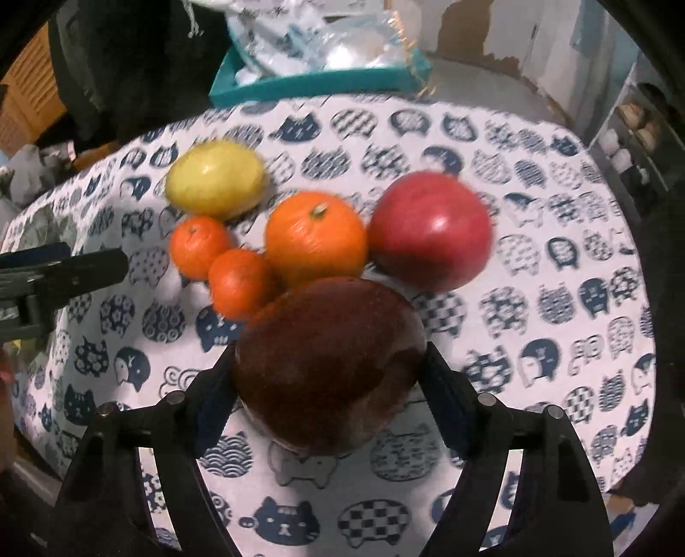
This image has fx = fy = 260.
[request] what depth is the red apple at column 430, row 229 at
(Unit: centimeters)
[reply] 12 cm
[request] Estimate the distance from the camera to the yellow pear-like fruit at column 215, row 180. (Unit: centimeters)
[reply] 15 cm
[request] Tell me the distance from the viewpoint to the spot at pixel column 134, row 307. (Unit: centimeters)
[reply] 17 cm
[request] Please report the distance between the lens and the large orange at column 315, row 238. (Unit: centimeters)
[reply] 13 cm
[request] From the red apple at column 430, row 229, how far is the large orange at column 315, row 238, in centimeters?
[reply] 6 cm
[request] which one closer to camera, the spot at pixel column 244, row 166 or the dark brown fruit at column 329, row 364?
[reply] the dark brown fruit at column 329, row 364
